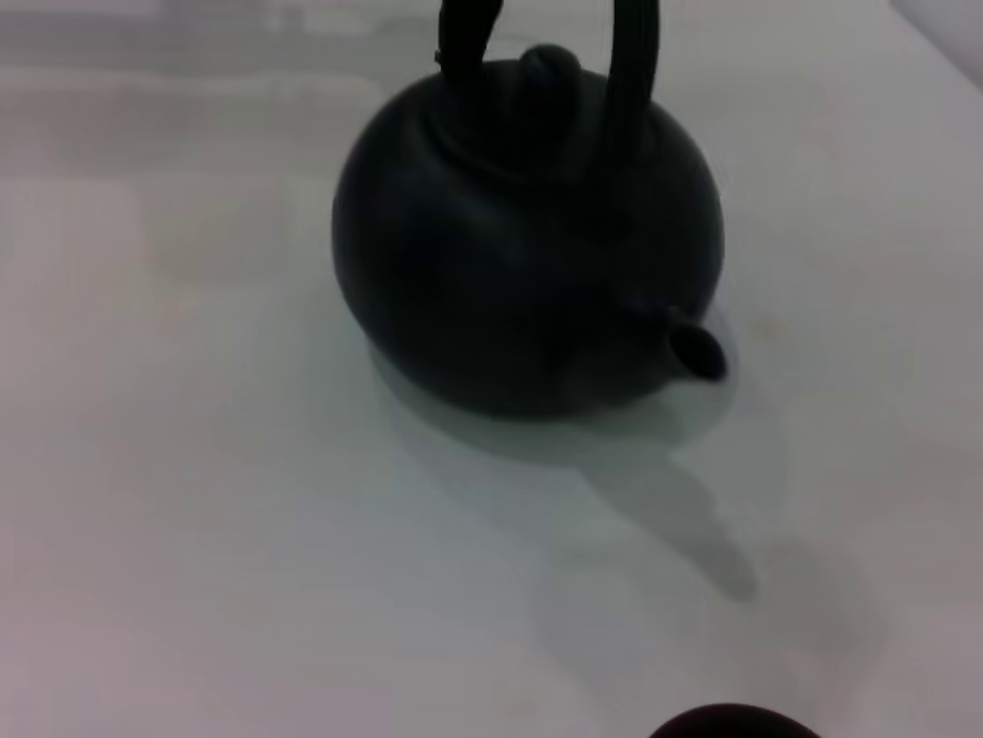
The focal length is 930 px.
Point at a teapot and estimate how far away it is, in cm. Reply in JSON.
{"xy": [522, 260], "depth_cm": 25.9}
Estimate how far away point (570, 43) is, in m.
0.52
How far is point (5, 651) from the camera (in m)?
0.25
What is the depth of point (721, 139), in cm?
46.2
